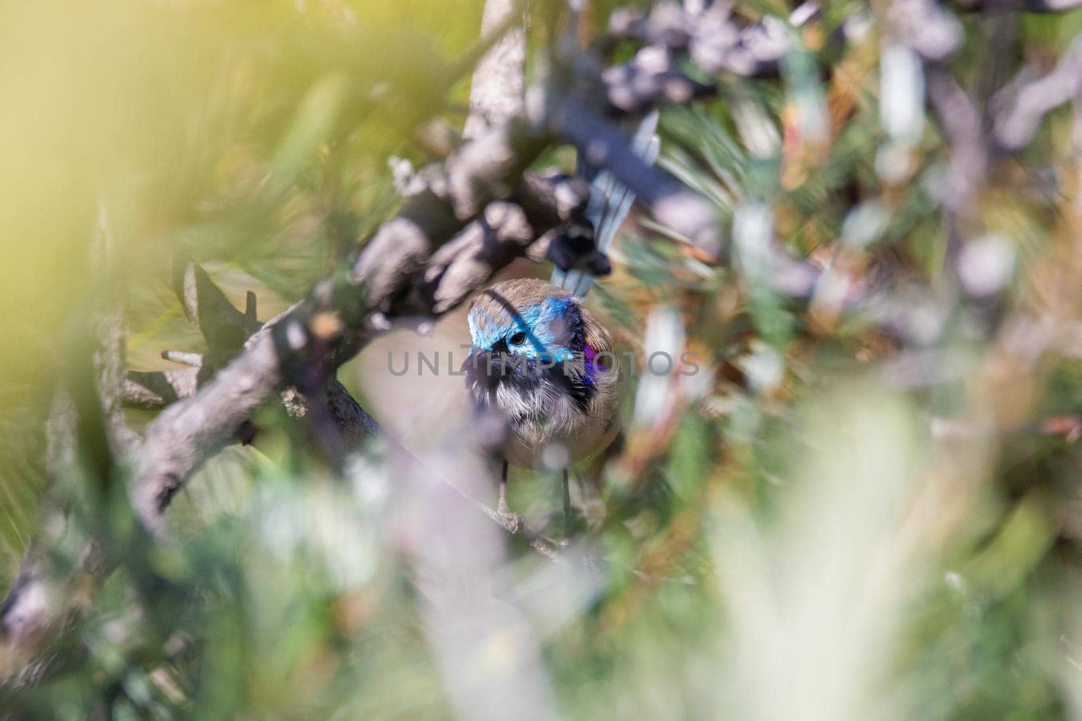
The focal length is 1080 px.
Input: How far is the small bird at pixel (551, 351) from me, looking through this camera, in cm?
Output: 32.7
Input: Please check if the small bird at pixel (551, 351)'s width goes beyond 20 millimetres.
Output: yes
